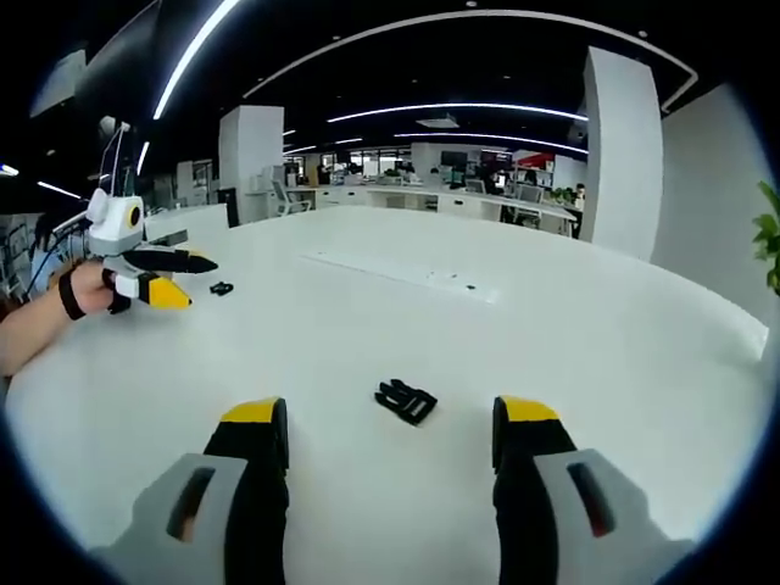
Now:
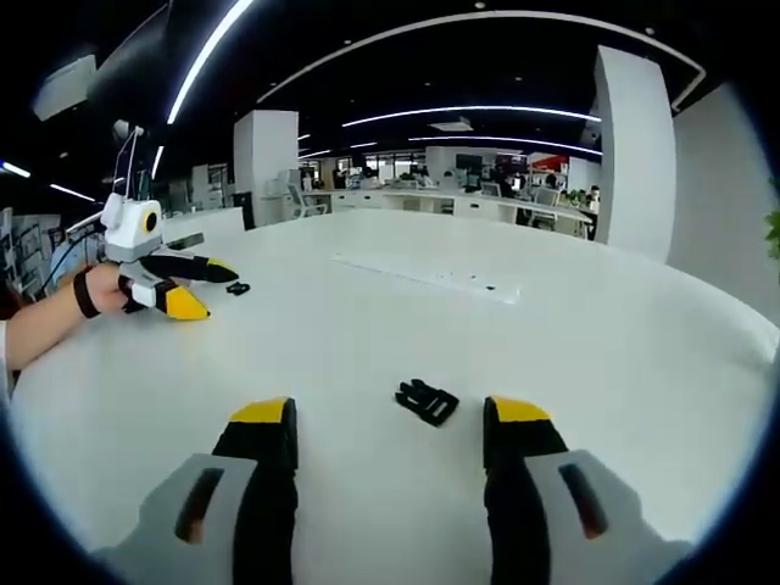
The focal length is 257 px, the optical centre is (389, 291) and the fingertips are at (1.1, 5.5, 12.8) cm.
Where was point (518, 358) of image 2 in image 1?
[498, 358]
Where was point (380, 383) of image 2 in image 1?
[360, 383]
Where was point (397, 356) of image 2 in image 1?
[378, 356]
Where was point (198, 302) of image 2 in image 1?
[180, 291]
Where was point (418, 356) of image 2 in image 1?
[398, 357]
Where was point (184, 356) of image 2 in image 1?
[171, 357]
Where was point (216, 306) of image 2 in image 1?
[200, 305]
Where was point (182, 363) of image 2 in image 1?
[169, 364]
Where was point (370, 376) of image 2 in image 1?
[352, 376]
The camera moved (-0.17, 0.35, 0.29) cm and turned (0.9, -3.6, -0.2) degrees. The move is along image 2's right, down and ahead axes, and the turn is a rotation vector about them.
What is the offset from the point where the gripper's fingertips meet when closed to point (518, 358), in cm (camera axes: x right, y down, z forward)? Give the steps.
Match in image 1: (498, 358)
Lens distortion: too large to triangulate
Estimated depth ≈ 15.9 cm
Right of the camera ≈ 9.1 cm
Down from the camera ≈ 4.8 cm
Offset = (right, down, depth) - fingertips = (9.1, 4.8, 15.9) - (1.1, 5.5, 12.8) = (8.0, -0.7, 3.1) cm
Is that point where the fingertips would close? no
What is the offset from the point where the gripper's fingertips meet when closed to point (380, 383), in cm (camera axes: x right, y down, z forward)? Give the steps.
Match in image 1: (360, 383)
Lens distortion: small
Corrected for the turn = (360, 383) rotated by (-0.9, 3.6, 0.2) degrees = (376, 387)
Shift in x = 376 - 380 = -4 px, too small to triangulate
Estimated depth ≈ 14.6 cm
Right of the camera ≈ -0.5 cm
Down from the camera ≈ 5.5 cm
Offset = (right, down, depth) - fingertips = (-0.5, 5.5, 14.6) - (1.1, 5.5, 12.8) = (-1.6, 0.0, 1.8) cm
Is that point where the fingertips would close? no
